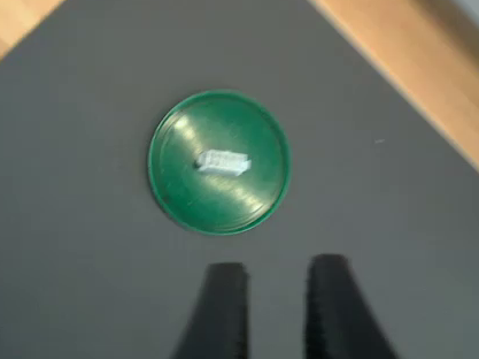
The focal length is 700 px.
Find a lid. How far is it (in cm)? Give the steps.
Pixel: (175, 191)
Opposite edges: (147, 162), (290, 162)
Size in the image = 290 - 147 = 143 px
Actual size ~ 8.5 cm
Depth = focal length * actual size / size in the image = 700 * 8.5 / 143 = 41.6 cm
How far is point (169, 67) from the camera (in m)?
0.412
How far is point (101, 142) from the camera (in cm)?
40.1
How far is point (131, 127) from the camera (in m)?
0.405
